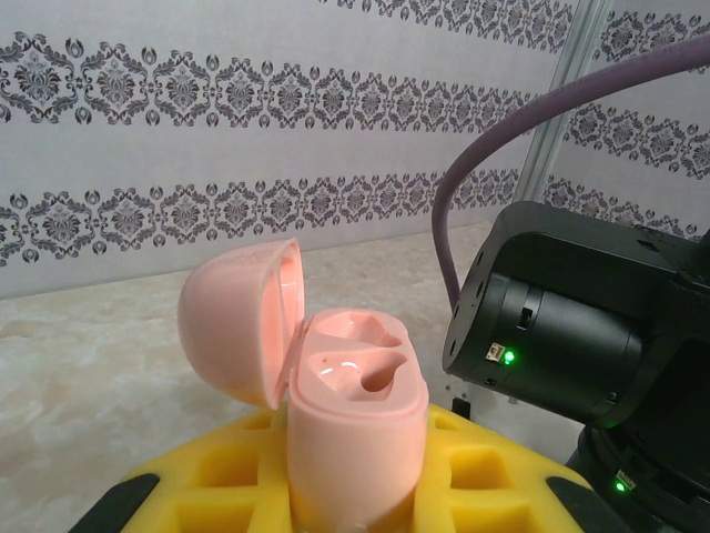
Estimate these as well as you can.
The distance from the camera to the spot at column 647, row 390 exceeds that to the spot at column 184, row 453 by 0.071m.
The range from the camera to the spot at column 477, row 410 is 0.250m.
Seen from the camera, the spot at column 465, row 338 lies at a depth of 0.150m.
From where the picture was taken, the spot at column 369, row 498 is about 0.058m away.
